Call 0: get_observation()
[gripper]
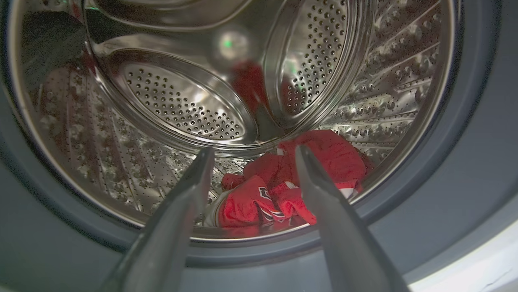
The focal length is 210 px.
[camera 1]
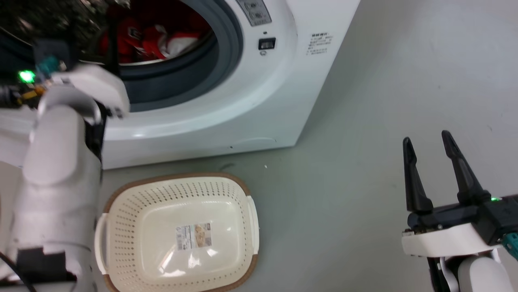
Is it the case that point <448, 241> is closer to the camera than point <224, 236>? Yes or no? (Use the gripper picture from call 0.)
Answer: Yes.
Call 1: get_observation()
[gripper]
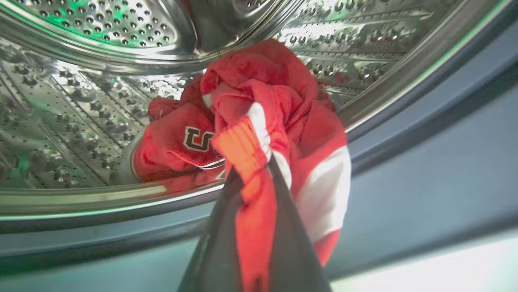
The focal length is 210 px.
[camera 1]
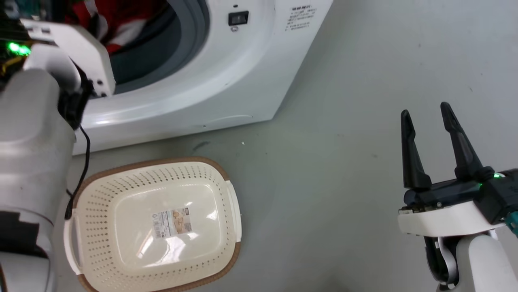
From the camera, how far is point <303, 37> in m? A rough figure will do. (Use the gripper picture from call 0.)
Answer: 0.39
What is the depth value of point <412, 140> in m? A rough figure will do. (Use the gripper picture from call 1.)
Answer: 0.13
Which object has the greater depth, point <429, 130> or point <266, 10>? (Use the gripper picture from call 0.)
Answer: point <266, 10>
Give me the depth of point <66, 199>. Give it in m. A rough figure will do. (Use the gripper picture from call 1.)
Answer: 0.13
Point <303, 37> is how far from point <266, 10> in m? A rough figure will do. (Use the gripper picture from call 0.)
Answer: 0.08
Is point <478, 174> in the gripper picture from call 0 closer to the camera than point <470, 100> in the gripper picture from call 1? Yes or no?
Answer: No.
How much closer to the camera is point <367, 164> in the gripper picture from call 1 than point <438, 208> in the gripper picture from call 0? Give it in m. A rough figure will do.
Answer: 0.03
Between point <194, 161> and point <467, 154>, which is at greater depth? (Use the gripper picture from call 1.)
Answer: point <194, 161>
